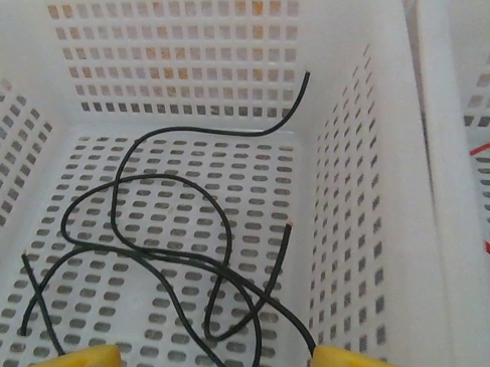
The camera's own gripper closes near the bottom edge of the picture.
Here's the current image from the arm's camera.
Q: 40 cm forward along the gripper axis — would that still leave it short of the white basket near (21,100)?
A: No
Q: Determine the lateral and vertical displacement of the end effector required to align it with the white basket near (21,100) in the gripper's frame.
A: Left by 13.7 cm; up by 2.6 cm
